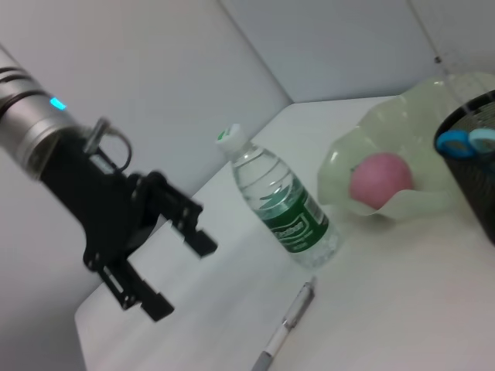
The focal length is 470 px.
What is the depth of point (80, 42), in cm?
83.6
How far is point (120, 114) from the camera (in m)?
0.885
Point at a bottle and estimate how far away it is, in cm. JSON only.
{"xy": [282, 204], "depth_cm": 47.9}
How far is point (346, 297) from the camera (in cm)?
45.2
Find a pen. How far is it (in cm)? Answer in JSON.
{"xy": [288, 325], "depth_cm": 46.2}
